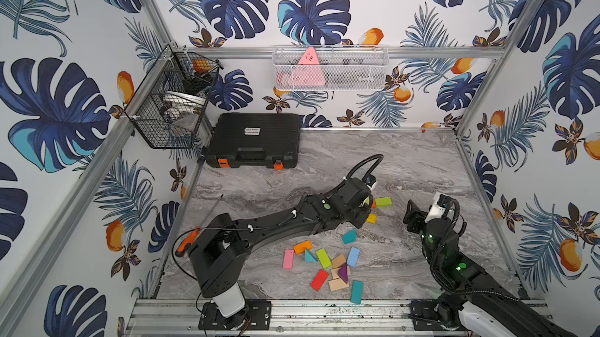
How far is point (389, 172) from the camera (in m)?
1.091
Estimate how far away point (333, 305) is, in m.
0.786
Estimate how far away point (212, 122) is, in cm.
124.8
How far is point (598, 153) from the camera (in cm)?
63.3
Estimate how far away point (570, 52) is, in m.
0.713
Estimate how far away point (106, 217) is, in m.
0.673
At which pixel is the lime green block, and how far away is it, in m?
(326, 262), 0.849 m
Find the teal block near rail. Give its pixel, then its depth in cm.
(356, 293), 80.1 cm
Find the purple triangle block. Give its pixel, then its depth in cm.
(343, 272), 80.8 cm
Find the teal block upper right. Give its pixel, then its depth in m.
(350, 236), 0.917 m
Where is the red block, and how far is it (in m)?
(317, 283), 0.822 m
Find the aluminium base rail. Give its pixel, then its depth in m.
(390, 317), 0.773 m
